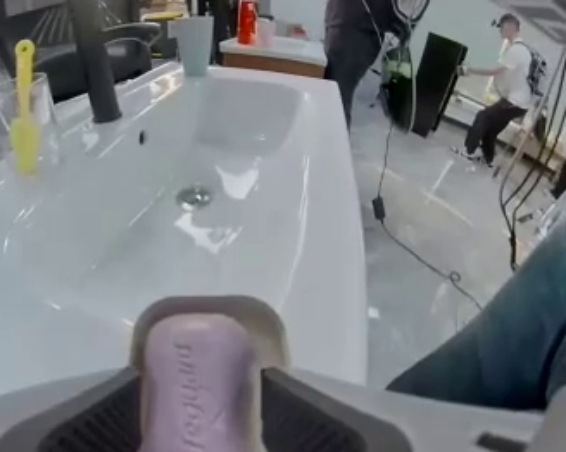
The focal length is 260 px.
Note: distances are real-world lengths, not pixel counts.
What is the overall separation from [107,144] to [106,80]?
0.095m

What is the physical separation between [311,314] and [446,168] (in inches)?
98.01

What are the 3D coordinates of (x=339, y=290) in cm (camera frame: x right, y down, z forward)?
(4.0, 4.4, 18.2)

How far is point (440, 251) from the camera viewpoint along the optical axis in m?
1.428

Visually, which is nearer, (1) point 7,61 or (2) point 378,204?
(1) point 7,61

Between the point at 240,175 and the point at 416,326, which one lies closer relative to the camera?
the point at 240,175

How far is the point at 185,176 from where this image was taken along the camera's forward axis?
0.406m

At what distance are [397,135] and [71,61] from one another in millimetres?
2556

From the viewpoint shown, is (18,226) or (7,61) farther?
(7,61)

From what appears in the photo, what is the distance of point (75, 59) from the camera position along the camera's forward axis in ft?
1.690

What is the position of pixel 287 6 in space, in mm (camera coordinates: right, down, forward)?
(193, -2525, 2603)

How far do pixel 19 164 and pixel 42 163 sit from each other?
2.4 cm

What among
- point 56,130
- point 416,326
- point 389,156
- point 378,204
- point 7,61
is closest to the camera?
point 56,130

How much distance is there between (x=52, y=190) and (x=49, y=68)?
615 millimetres

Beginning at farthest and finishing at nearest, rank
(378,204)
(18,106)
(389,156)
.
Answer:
(389,156) > (378,204) > (18,106)

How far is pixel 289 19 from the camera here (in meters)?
2.676

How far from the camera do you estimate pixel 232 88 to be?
48.4 cm

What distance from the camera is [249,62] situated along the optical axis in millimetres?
872

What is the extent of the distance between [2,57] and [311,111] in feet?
2.494

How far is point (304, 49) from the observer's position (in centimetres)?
98.5

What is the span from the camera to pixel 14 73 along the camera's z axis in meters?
0.387

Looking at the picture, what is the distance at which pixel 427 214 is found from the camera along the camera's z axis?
1628mm

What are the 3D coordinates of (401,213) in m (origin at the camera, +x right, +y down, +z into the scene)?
(0.710, -0.081, 1.584)
